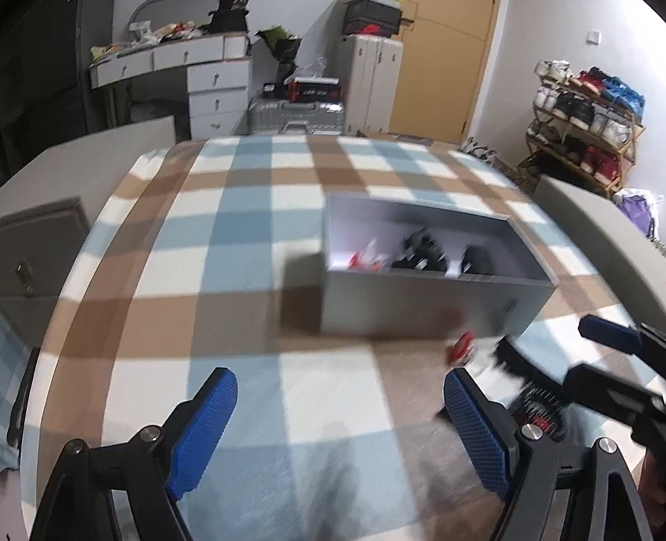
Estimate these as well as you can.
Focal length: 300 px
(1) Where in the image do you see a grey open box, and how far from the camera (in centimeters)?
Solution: (413, 303), 18.8 cm
